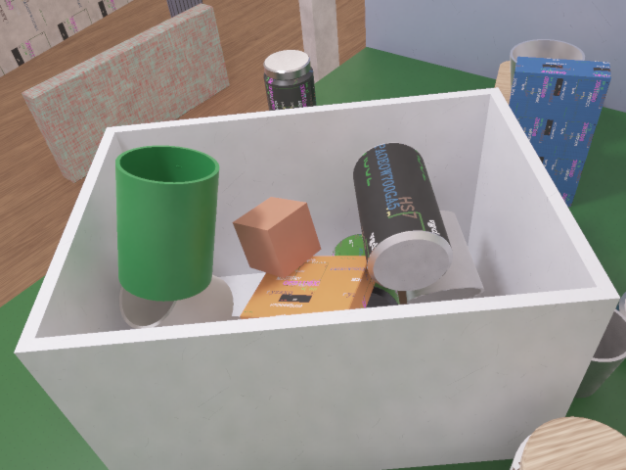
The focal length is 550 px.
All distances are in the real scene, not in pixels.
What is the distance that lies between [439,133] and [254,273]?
0.914 ft

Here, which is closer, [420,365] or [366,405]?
[420,365]

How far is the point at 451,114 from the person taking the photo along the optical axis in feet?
1.744

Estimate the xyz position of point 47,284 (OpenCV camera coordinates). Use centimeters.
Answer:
(-18.8, 3.5, 38.9)

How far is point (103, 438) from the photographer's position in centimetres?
43.0

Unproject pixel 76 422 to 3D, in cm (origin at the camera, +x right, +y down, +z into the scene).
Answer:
(-17.7, 14.0, 41.2)

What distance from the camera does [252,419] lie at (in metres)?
0.421

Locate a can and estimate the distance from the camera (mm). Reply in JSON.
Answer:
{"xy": [400, 218], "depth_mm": 413}

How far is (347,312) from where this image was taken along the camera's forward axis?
1.141 feet

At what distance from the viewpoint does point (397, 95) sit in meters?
0.953

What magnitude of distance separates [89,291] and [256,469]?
21.0cm

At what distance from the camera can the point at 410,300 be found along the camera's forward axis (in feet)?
1.710

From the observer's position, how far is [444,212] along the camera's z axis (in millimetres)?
531

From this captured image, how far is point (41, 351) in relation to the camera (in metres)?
0.348

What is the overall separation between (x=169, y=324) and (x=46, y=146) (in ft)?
6.238

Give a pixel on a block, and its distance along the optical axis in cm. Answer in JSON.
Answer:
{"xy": [278, 236], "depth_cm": 44.5}

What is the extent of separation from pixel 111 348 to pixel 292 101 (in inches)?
20.34

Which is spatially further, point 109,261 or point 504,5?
point 504,5

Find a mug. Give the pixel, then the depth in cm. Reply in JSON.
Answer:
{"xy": [165, 221], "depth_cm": 39.5}

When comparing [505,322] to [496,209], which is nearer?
[505,322]

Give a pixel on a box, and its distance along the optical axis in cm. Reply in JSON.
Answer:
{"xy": [559, 113], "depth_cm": 63.2}
